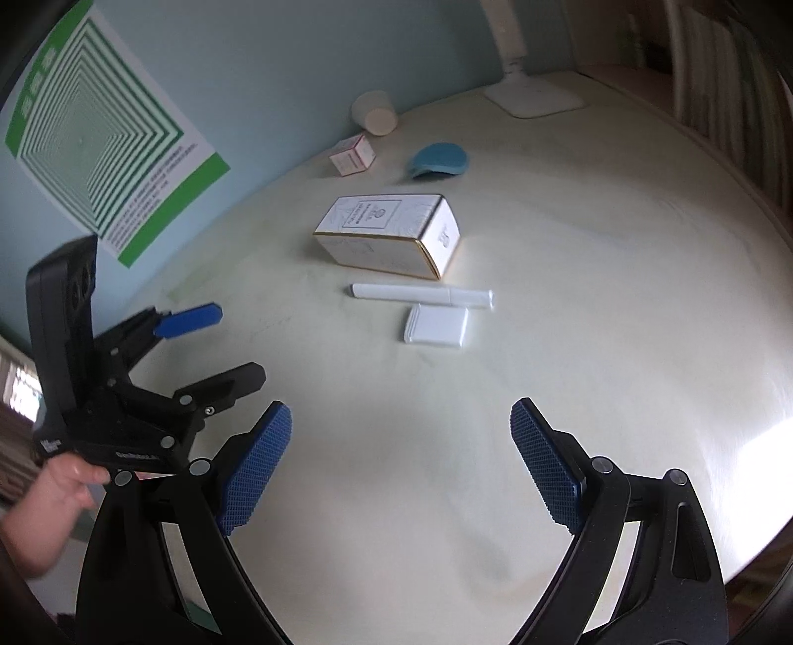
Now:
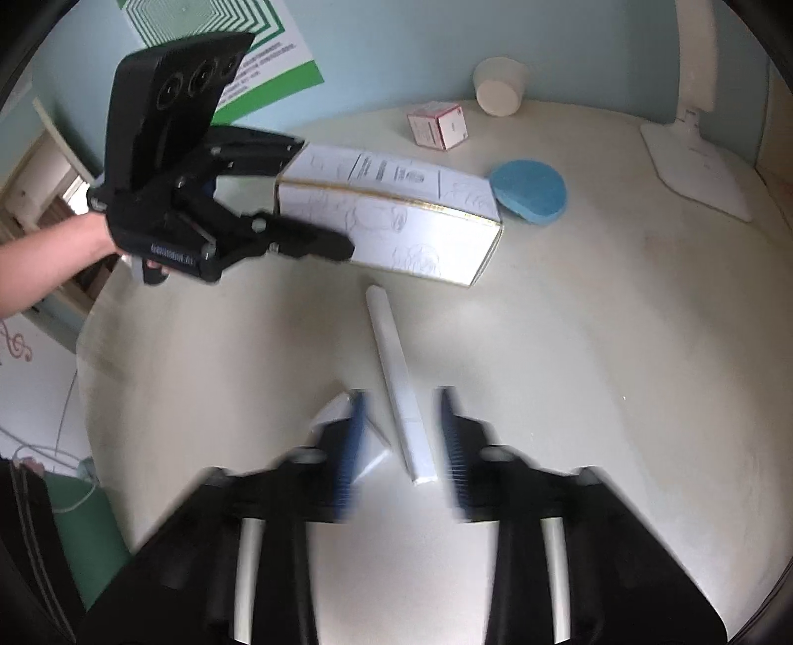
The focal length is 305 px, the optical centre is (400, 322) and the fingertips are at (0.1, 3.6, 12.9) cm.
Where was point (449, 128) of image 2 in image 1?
[363, 153]
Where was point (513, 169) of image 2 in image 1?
[425, 153]
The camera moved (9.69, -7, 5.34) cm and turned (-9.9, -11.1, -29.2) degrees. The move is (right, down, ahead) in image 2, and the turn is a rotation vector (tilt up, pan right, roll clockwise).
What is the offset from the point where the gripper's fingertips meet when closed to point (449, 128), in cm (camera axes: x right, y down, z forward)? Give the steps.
In image 1: (363, 153)
Lens distortion: large, but it has little effect on this depth
With the camera's turn undone = (363, 153) rotated by (9.9, 11.1, 29.2) degrees = (534, 93)
Disparity in x = 534 - 449 = 85 px
Pixels from centre = 534 - 400 = 134 px
Depth = (focal length * move right - pixels from centre * move ahead) / disparity = (305 * 9.69 - 134 * 5.34) / 85 = (2955.45 - 715.56) / 85 = 2239.89 / 85 = 26.4 cm
Right of the camera ~ 5.1 cm
Down from the camera ~ -19.9 cm
Offset = (right, down, depth) - fingertips = (5.1, -19.9, 26.4) - (0.1, 3.6, 12.9) = (5.0, -23.5, 13.5) cm
Would closing now pinch that exact spot? no
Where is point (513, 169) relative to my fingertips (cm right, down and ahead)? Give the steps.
In image 1: (425, 153)
Lens distortion: large, but it has little effect on this depth
With the camera's turn undone = (425, 153) rotated by (9.9, 11.1, 29.2) degrees = (602, 122)
Disparity in x = 602 - 513 = 89 px
Pixels from centre = 602 - 400 = 202 px
Depth = (focal length * move right - pixels from centre * move ahead) / disparity = (305 * 9.69 - 202 * 5.34) / 89 = (2955.45 - 1078.68) / 89 = 1876.77 / 89 = 21.1 cm
Right of the camera ~ 9.1 cm
Down from the camera ~ -12.3 cm
Offset = (right, down, depth) - fingertips = (9.1, -12.3, 21.1) - (0.1, 3.6, 12.9) = (9.0, -15.9, 8.2) cm
Would closing now pinch that exact spot? no
